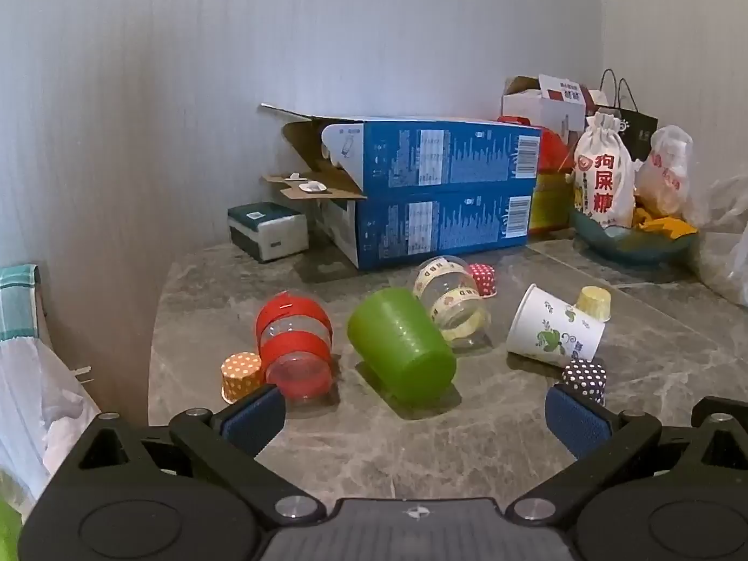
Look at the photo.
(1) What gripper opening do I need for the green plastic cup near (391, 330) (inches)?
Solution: 2.4
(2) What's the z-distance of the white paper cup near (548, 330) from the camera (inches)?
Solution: 13.5
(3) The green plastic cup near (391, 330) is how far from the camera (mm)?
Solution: 317
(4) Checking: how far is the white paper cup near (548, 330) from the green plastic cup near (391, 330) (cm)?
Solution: 13.8
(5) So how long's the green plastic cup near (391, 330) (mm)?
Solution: 102
